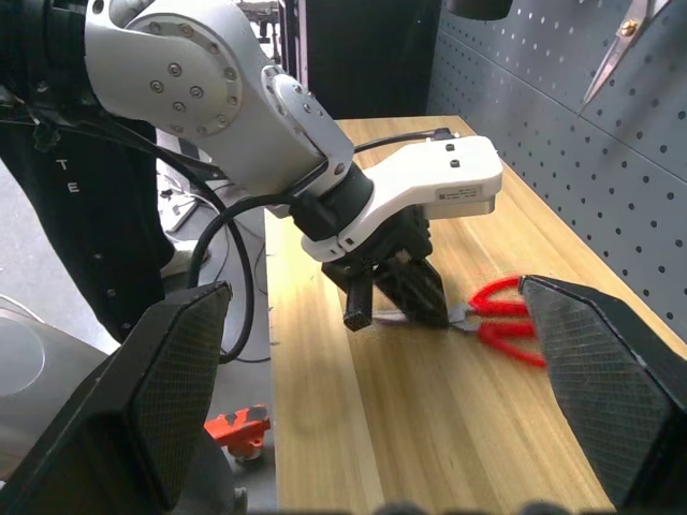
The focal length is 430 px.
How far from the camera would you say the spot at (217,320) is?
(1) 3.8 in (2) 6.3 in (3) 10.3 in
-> 1
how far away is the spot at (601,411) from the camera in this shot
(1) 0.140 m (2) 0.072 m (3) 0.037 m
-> 2
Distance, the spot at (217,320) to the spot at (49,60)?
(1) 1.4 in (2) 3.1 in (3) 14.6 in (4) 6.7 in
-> 4
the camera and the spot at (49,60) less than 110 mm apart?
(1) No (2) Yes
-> 1
